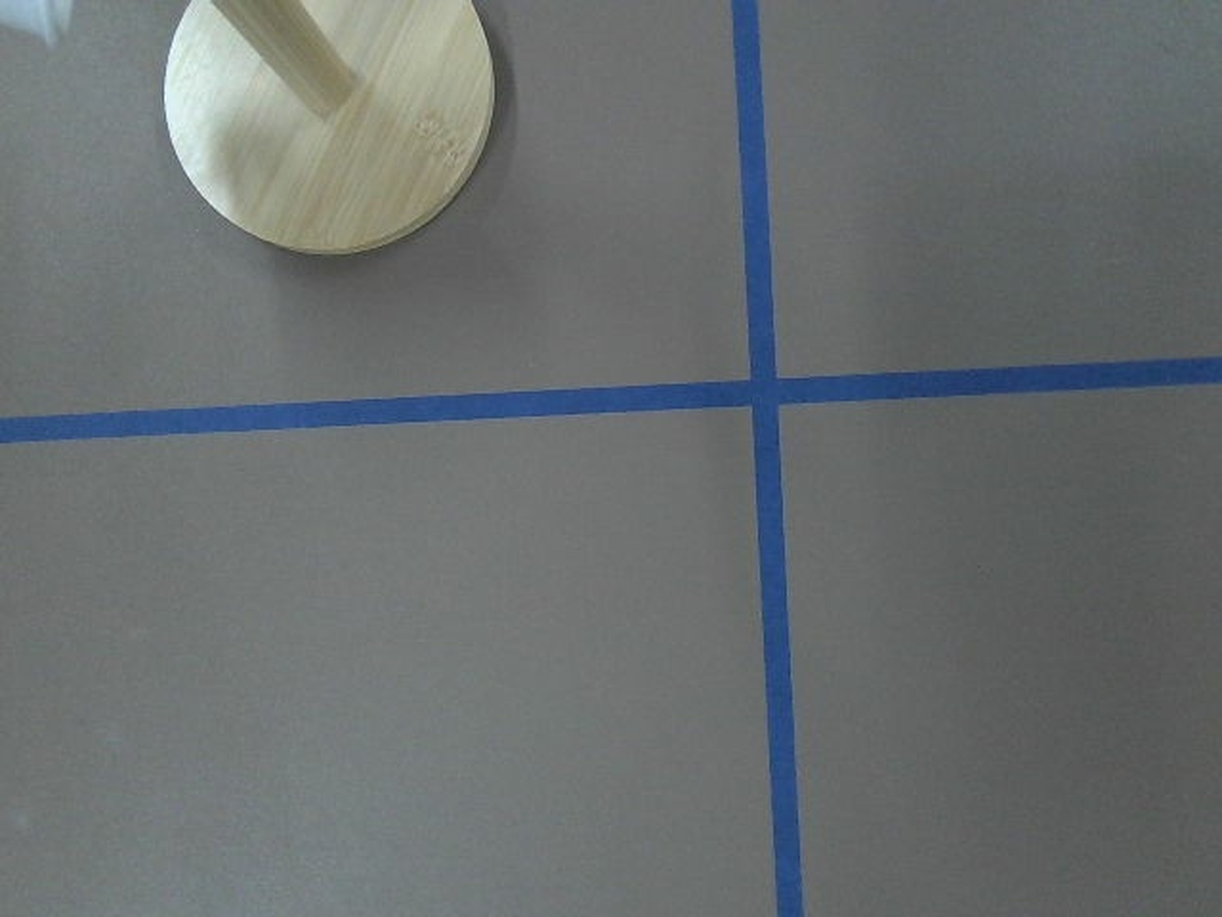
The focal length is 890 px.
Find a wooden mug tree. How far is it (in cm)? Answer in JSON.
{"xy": [329, 123], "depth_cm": 33.3}
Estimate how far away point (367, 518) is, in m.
0.344
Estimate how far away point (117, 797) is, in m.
0.347
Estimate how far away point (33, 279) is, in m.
0.351
